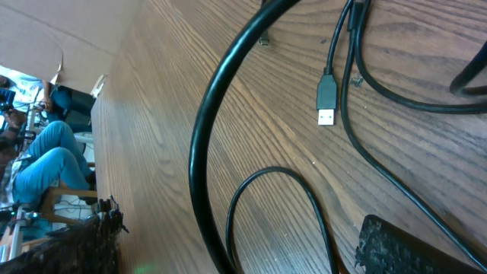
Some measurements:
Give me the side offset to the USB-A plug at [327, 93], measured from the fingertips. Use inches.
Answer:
2.8 in to the right
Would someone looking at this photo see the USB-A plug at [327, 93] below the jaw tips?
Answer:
no
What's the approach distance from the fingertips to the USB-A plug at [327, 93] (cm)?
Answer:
around 12.7 cm
